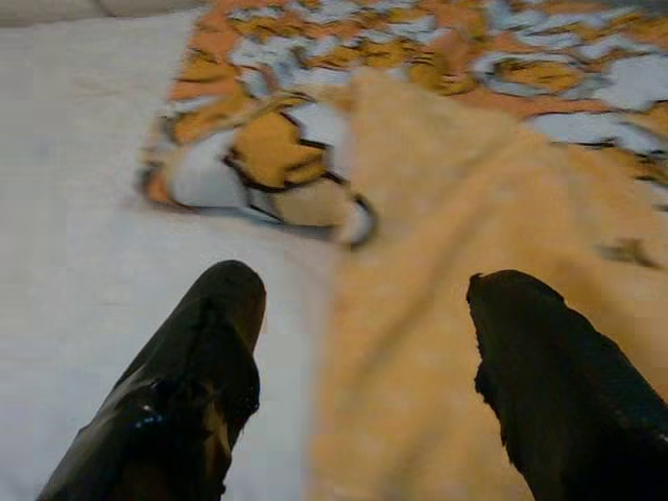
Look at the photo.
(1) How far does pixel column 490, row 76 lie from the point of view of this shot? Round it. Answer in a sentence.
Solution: From the lens, pixel column 490, row 76 is about 0.58 m away.
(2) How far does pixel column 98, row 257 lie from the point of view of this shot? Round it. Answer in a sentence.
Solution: From the lens, pixel column 98, row 257 is about 0.33 m away.
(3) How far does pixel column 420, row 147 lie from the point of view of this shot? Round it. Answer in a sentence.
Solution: From the lens, pixel column 420, row 147 is about 0.30 m away.
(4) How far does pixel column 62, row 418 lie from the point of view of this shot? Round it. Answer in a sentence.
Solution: From the lens, pixel column 62, row 418 is about 0.24 m away.
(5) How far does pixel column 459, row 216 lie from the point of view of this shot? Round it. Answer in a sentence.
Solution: From the lens, pixel column 459, row 216 is about 0.27 m away.
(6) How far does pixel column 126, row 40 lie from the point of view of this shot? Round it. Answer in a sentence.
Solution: From the lens, pixel column 126, row 40 is about 0.84 m away.
